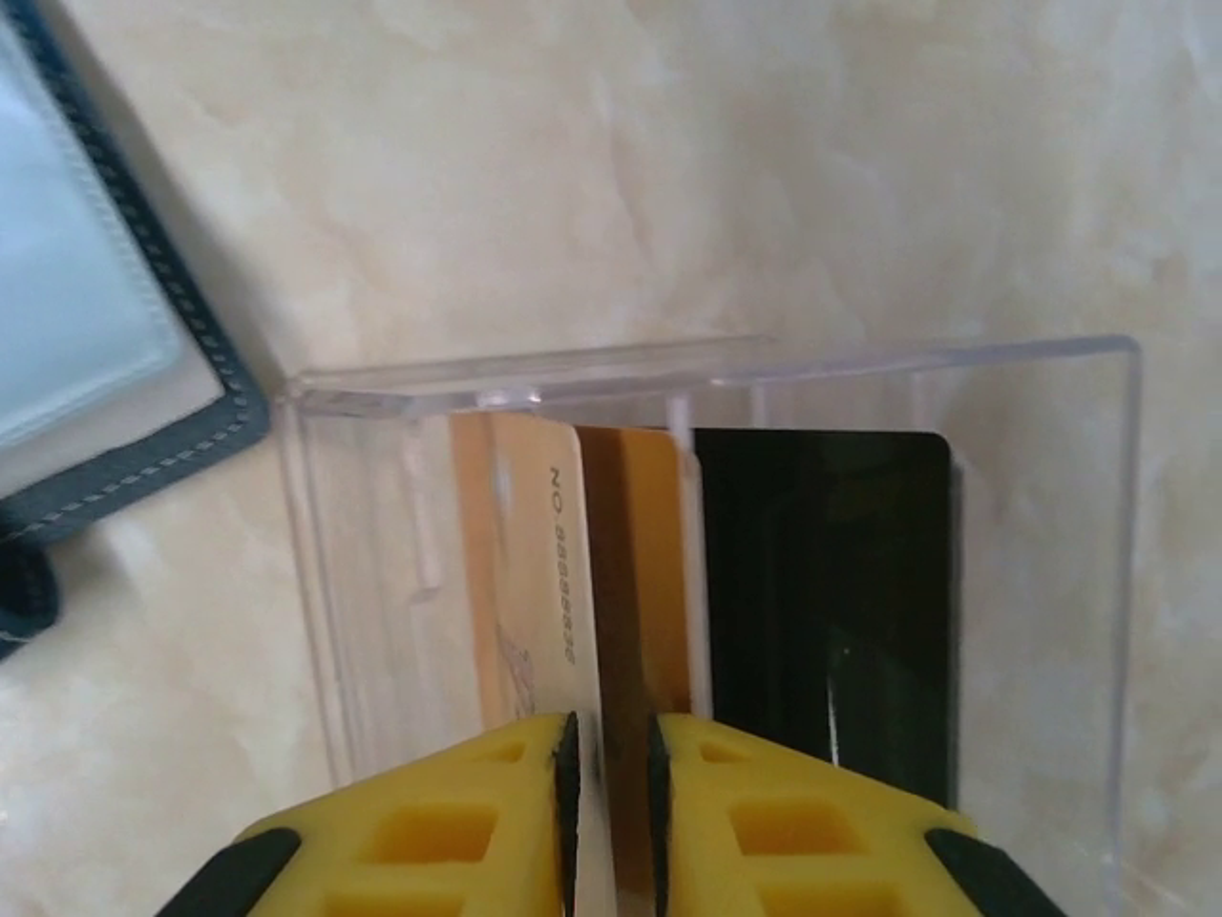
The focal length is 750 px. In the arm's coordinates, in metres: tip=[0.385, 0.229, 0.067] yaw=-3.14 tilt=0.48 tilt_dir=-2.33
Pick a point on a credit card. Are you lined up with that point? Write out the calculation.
Credit card: at (547, 593)
Going straight down, the gripper lands at: (616, 750)
Error right in the picture ≈ -0.005 m
Error up in the picture ≈ 0.017 m
Picture right, in the arm's axes = (cos(yaw), sin(yaw)) = (cos(-3.14), sin(-3.14)) = (-1.000, -0.002)
Picture up, in the arm's axes = (-sin(yaw), cos(yaw)) = (0.002, -1.000)
Move = error right × picture right + error up × picture up = -0.005 × (-1.000, -0.002) + 0.017 × (0.002, -1.000) = (0.005, -0.017) m
Target = tip + move = (0.385, 0.229) + (0.005, -0.017) = (0.390, 0.212) m
Distance to move = √(0.005² + (-0.017)²) = 0.018 m
Lined up (within 0.02 m)? 0.018 < 0.02, so yes
